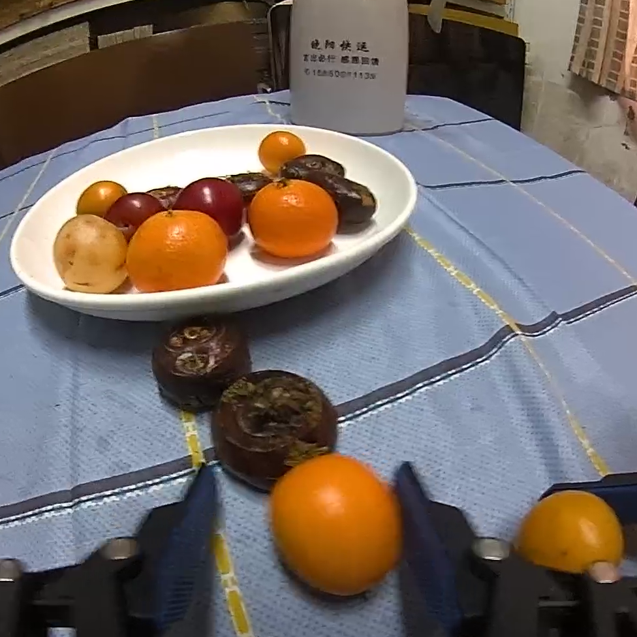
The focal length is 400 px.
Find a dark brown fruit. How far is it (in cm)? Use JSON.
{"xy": [272, 426], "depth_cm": 12.5}
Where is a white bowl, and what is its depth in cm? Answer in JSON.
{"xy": [153, 299], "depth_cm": 14.2}
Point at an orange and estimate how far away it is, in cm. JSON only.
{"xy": [337, 523], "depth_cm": 9.5}
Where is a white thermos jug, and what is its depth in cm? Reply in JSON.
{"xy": [348, 41], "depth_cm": 30.8}
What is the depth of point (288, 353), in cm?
17.6
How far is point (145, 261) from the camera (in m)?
0.16
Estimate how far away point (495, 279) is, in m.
0.21
